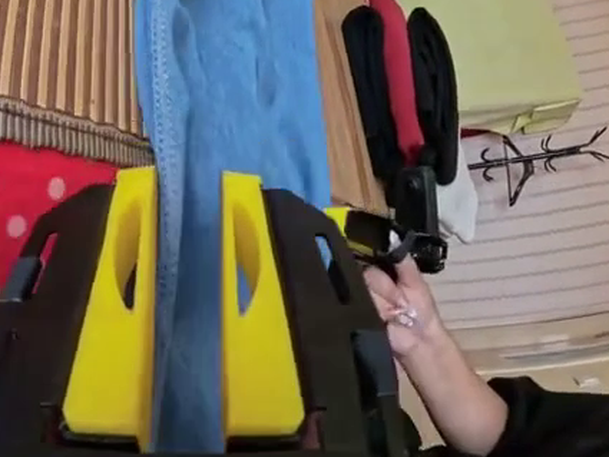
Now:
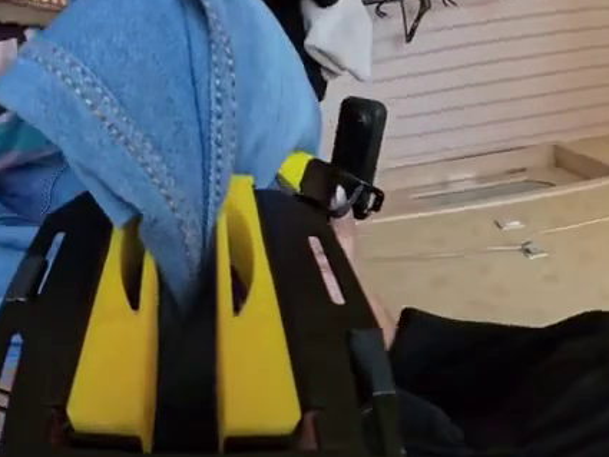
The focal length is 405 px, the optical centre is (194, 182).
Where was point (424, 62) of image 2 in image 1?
[525, 225]
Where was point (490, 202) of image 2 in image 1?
[574, 361]
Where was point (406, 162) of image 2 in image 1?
[500, 322]
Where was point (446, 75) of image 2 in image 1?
[544, 237]
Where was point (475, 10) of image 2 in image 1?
[573, 175]
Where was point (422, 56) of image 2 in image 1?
[522, 219]
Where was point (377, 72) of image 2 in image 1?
[480, 233]
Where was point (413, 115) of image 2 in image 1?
[511, 276]
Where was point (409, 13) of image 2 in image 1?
[513, 178]
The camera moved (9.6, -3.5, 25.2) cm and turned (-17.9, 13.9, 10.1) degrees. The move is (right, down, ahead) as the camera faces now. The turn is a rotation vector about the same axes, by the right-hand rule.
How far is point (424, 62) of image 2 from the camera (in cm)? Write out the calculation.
Match in image 1: (525, 225)
Lens distortion: too large to triangulate
Depth ≈ 236.6 cm
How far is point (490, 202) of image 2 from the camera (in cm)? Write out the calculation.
Match in image 1: (574, 361)
Lens distortion: too large to triangulate
Depth ≈ 162.6 cm
